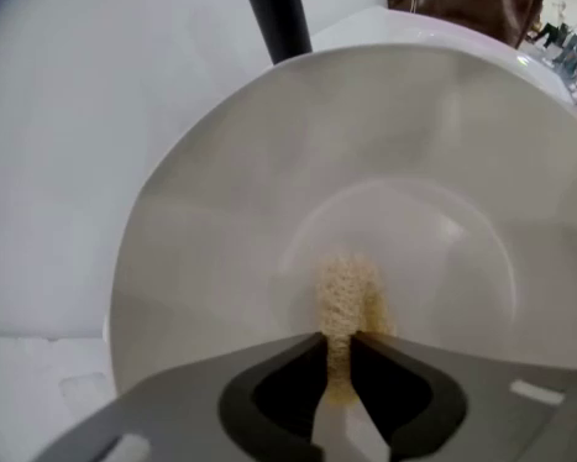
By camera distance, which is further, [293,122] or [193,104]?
[193,104]

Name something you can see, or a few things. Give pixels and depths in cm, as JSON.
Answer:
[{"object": "pan", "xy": [454, 163], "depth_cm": 10.1}]

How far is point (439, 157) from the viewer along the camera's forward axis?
10.6 cm

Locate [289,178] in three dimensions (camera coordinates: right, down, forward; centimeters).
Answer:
(0.0, -3.5, 12.4)

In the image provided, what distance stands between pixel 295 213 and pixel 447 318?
12.6 cm

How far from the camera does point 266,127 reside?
11.1 cm

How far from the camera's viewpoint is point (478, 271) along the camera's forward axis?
8.2 cm

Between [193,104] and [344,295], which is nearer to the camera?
[344,295]

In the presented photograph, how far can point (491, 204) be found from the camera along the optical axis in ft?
0.279

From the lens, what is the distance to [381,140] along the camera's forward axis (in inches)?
4.73

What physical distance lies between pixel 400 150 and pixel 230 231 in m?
0.135

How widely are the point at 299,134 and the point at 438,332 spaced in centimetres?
15.8

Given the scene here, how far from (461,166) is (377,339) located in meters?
0.136

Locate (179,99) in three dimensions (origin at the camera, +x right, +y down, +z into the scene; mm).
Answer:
(-118, -135, 168)

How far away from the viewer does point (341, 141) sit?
0.403 ft

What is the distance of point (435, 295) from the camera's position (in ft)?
0.302

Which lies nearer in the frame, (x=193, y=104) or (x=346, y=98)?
(x=346, y=98)

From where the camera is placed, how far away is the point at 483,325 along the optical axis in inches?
2.73
